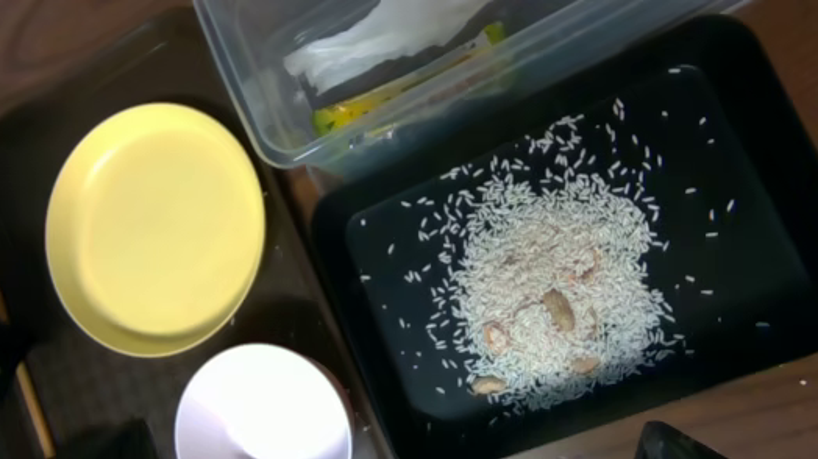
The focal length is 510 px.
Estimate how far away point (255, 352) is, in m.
0.332
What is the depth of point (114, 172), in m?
0.395
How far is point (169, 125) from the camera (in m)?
0.381
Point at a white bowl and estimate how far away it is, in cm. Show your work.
Location: (263, 422)
Edge pixels: (175, 441), (350, 441)
Size in pixels = 350 - 175 = 175 px
Real size ≈ 11.4 cm
Distance = focal length * real size / size in pixels = 510 * 11.4 / 175 = 33.2 cm
